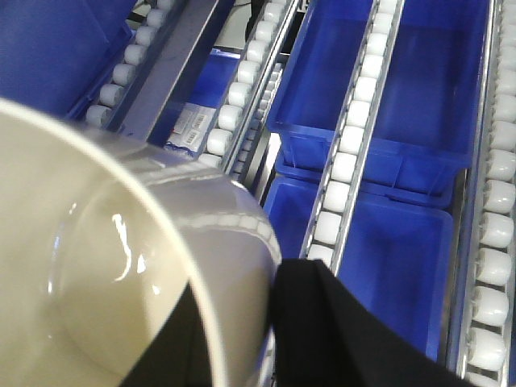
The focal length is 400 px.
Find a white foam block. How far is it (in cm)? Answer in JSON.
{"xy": [493, 262], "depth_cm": 35.9}
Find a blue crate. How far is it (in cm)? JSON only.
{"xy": [397, 255], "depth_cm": 85.4}
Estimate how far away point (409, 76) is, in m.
0.94
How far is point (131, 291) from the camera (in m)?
0.16
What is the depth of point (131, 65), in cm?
51.7
